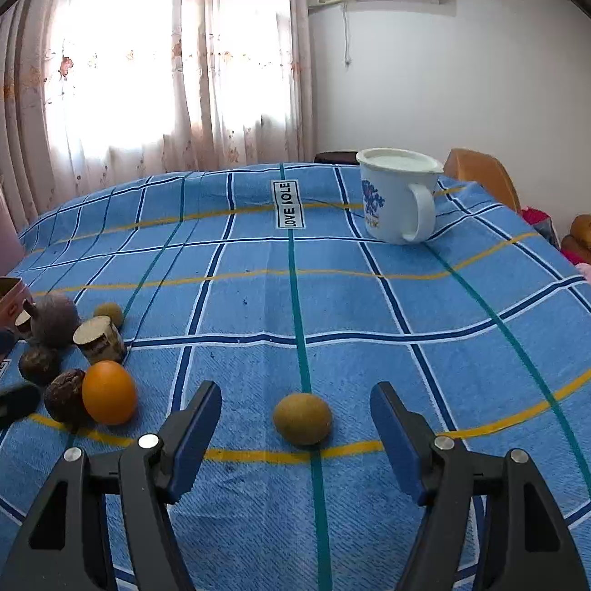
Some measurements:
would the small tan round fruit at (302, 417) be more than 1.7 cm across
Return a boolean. true
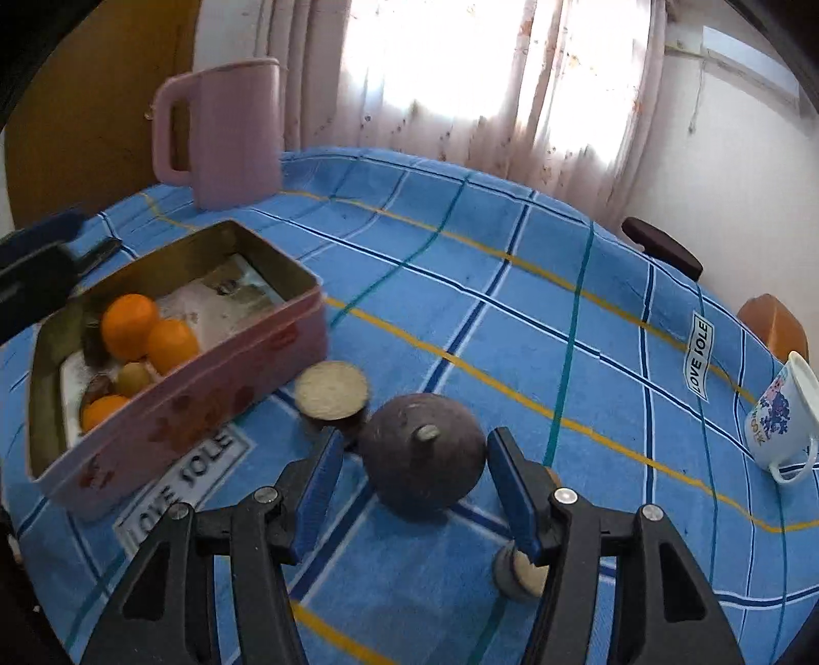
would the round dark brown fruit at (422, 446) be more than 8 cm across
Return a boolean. false
